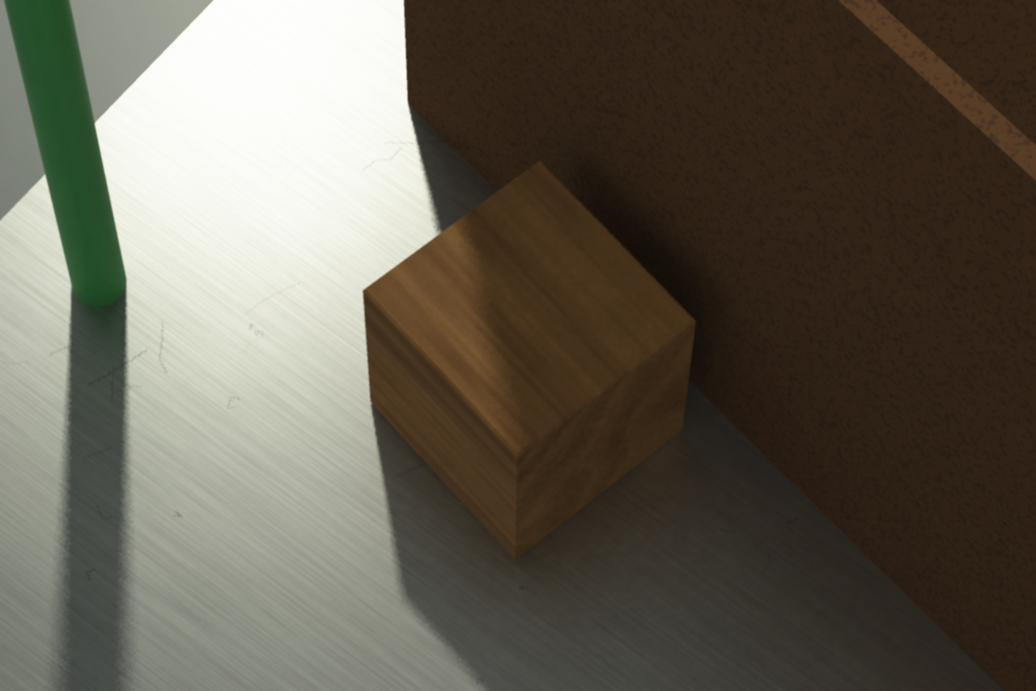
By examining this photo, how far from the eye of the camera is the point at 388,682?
25.98 inches

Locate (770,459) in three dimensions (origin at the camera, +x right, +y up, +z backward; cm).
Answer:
(5.1, -2.3, -68.2)

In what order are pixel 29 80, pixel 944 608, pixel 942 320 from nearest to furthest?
1. pixel 942 320
2. pixel 29 80
3. pixel 944 608

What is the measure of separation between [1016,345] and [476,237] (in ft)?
0.421

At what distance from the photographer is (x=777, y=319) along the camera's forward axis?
632mm

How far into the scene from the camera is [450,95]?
2.280 feet

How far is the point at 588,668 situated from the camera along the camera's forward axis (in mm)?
662

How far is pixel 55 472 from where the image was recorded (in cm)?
67.9

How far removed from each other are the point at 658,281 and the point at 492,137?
0.164 feet

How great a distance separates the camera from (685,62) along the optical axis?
592mm

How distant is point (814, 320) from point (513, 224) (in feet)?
0.215

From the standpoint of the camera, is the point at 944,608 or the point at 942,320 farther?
the point at 944,608

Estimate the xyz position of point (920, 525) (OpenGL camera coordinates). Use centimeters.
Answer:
(7.7, -3.4, -64.1)

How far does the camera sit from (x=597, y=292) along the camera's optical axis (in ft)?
2.106

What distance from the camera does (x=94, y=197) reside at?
0.657 m

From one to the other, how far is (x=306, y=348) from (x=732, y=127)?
0.438 ft

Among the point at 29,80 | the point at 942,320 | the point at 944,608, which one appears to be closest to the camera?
the point at 942,320

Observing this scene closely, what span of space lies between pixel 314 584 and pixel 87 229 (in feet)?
0.274

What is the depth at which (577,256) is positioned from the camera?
0.645 m

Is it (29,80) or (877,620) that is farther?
(877,620)

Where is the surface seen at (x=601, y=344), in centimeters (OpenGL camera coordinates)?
(1.6, 0.0, -63.7)

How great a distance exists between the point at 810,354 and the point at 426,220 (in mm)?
109

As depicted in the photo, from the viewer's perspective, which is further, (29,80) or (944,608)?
(944,608)
